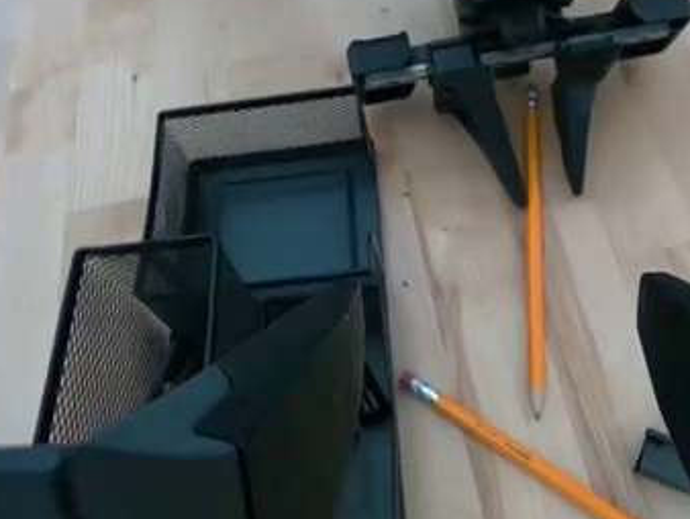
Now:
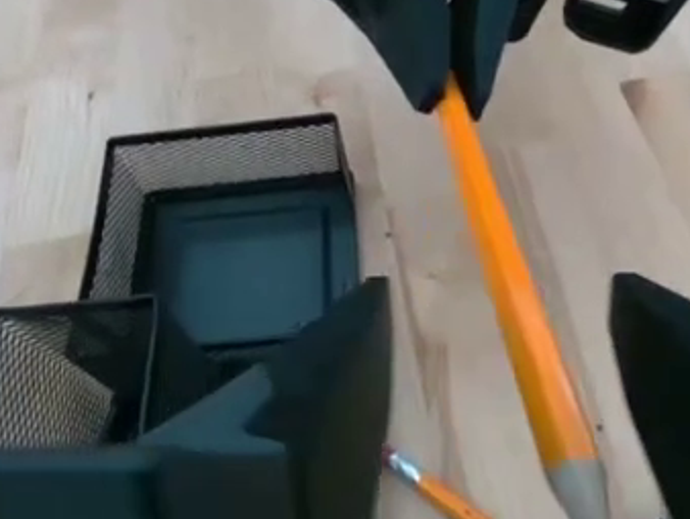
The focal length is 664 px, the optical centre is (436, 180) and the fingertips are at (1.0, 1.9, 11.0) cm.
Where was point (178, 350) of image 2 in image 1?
[230, 287]
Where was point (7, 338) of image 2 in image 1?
[92, 273]
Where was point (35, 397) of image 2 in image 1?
[115, 323]
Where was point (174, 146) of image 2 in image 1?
[215, 118]
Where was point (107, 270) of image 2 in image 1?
[162, 226]
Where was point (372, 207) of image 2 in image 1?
[391, 170]
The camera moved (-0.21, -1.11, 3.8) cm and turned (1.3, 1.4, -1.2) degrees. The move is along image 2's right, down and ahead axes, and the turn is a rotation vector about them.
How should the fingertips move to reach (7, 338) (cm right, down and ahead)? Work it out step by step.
Match in image 1: (92, 273)
Lens distortion: small
Without the rotation = (92, 273) rotated by (-1.3, -1.4, 1.2) degrees = (68, 282)
Disparity in x = 68 - 7 = 61 px
Pixels from centre = 68 - 436 = -368 px
Depth = (focal length · move right - pixels from centre · move ahead) / disparity = (664 · (-0.21) - (-368) · 3.8) / 61 = (-139.44 - (-1398.4)) / 61 = 1258.96 / 61 = 20.6 cm
Right of the camera ≈ -13.5 cm
Down from the camera ≈ 5.0 cm
From the fingertips = (right, down, depth) - fingertips = (-13.5, 5.0, 20.6) - (1.0, 1.9, 11.0) = (-14.5, 3.1, 9.6) cm
Would closing now pinch that exact spot? no
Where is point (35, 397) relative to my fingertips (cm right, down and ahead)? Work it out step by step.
Match in image 1: (115, 323)
Lens distortion: small
Without the rotation = (115, 323) rotated by (-1.3, -1.4, 1.2) degrees = (90, 334)
Disparity in y = 334 - 397 = -63 px
Pixels from centre = 334 - 180 = 154 px
Depth = (focal length · move down - pixels from centre · move ahead) / disparity = (664 · (-1.11) - 154 · 3.8) / (-63) = (-737.04 - 585.2) / (-63) = -1322.24 / (-63) = 21.0 cm
Right of the camera ≈ -12.8 cm
Down from the camera ≈ 7.0 cm
From the fingertips = (right, down, depth) - fingertips = (-12.8, 7.0, 21.0) - (1.0, 1.9, 11.0) = (-13.8, 5.1, 10.0) cm
Would closing now pinch that exact spot? no
